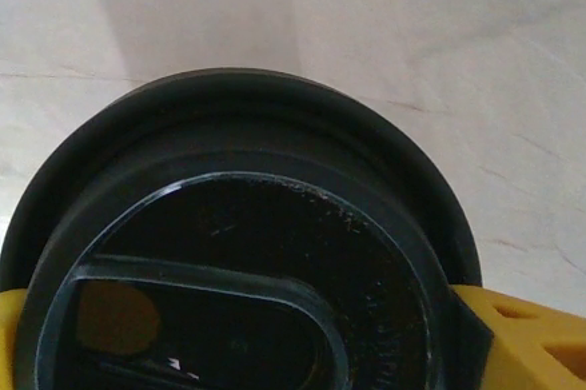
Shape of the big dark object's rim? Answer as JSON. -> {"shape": "round"}
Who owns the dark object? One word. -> Unknown
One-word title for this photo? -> Closeup
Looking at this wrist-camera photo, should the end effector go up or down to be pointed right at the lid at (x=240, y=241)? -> Camera frame says up.
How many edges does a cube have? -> A cube has 12 edges.
